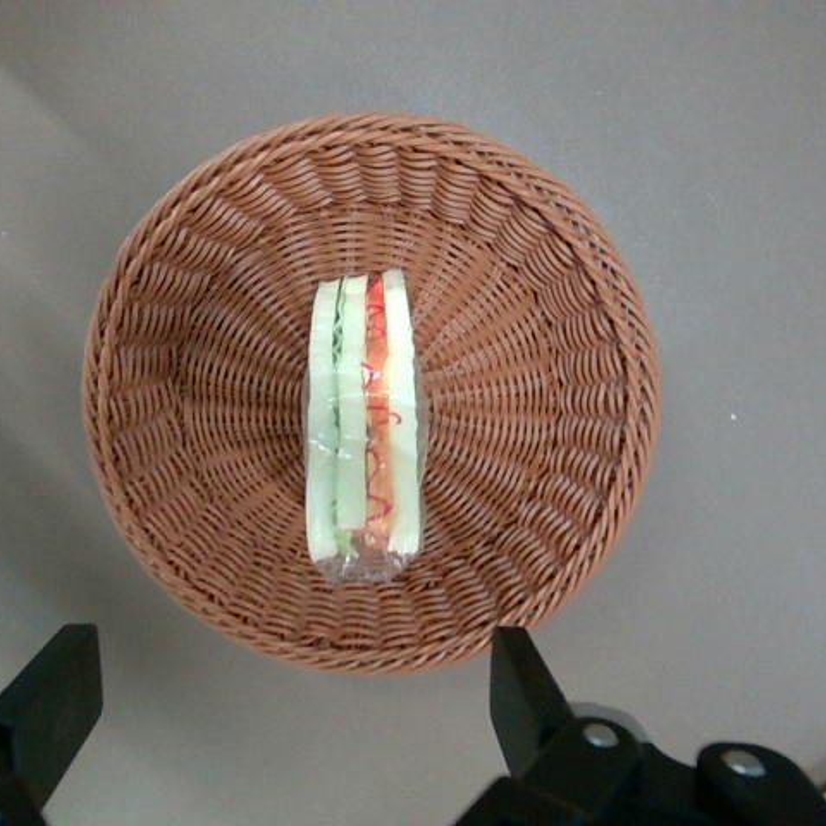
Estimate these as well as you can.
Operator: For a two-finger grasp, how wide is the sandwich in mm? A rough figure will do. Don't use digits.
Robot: Fifty-two millimetres.
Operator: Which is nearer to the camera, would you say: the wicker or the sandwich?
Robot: The sandwich.
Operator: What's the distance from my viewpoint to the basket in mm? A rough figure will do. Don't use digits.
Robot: Three hundred eighty-nine millimetres.
